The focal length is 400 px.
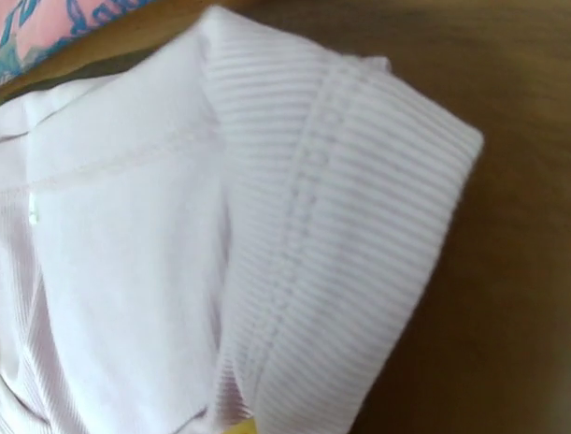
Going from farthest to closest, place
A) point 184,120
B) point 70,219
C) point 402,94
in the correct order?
1. point 70,219
2. point 184,120
3. point 402,94

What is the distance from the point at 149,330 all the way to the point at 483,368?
0.092 m

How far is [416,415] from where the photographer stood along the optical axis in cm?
8.7

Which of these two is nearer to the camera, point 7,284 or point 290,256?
point 290,256

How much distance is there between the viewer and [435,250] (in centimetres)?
6.7

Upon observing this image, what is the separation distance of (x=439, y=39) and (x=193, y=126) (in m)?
0.063

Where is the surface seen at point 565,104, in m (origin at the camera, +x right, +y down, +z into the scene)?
(0.061, -0.025, 0.066)

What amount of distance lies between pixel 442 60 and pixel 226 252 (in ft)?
0.222

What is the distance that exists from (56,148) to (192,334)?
0.082m

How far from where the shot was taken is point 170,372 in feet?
0.348

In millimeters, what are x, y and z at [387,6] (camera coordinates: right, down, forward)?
(24, -50, 80)

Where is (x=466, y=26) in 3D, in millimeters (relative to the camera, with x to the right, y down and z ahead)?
(41, -43, 73)

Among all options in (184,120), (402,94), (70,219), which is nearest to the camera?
(402,94)

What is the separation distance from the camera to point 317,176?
0.068 metres

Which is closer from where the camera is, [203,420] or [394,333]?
[394,333]

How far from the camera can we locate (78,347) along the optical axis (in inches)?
4.87

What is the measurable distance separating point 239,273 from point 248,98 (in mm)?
34

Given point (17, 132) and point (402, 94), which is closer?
point (402, 94)

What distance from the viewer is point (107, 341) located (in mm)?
116

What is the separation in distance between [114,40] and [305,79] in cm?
8.8

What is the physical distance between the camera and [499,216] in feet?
0.248

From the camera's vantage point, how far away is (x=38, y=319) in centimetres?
13.4

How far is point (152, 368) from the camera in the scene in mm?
109
